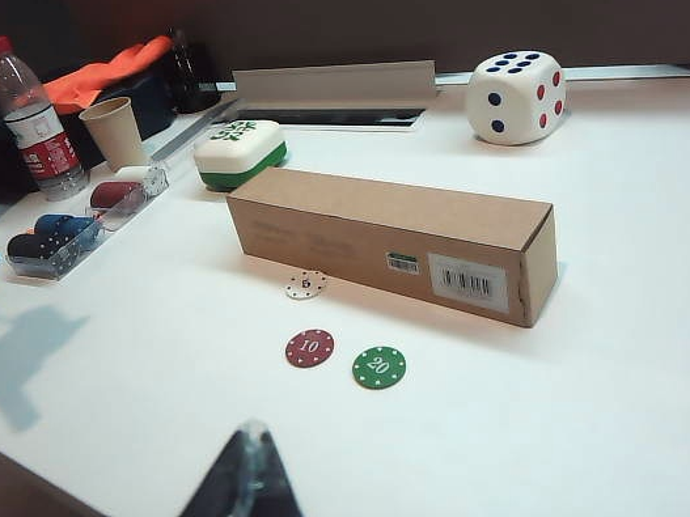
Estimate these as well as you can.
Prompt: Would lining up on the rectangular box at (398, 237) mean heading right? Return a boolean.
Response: true

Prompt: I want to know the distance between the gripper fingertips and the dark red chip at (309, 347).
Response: about 37.5 cm

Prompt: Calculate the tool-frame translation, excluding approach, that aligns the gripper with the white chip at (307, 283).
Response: 0.1 cm right and 26.0 cm down

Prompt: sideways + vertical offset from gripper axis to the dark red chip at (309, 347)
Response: 0.5 cm right and 25.7 cm down

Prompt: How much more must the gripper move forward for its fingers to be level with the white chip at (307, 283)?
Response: about 35.4 cm

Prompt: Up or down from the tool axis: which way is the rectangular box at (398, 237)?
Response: down

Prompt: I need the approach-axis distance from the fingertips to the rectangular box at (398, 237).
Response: about 31.6 cm

